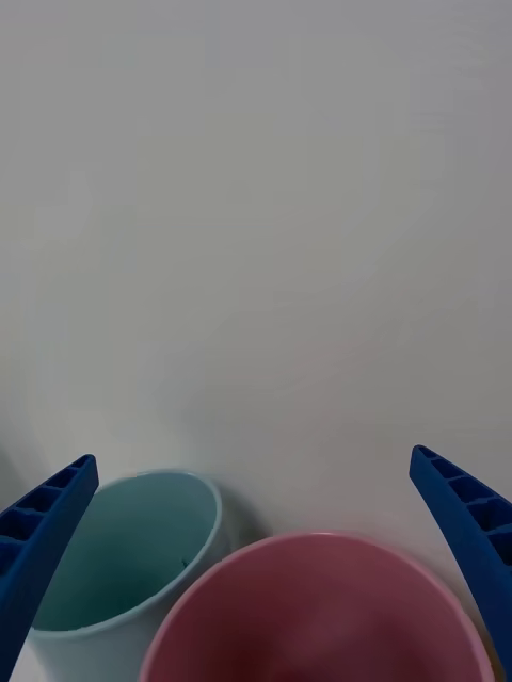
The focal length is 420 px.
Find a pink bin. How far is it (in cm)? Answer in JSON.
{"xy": [314, 607], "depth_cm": 28.4}
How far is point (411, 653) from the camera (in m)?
0.250
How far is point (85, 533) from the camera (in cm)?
37.3
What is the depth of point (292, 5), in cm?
21.4
